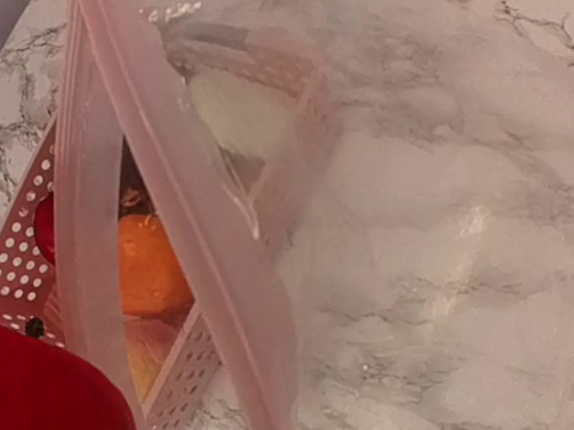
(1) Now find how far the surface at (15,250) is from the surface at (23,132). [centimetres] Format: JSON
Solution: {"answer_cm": 20.5}
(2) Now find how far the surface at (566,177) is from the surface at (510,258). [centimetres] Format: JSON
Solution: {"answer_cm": 7.1}
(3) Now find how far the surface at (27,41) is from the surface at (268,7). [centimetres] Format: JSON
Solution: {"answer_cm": 37.6}
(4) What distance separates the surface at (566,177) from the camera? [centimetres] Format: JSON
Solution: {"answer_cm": 27.8}
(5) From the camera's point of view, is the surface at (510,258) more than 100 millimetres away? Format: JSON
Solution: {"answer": true}
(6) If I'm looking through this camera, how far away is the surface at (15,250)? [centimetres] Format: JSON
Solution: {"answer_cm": 35.1}
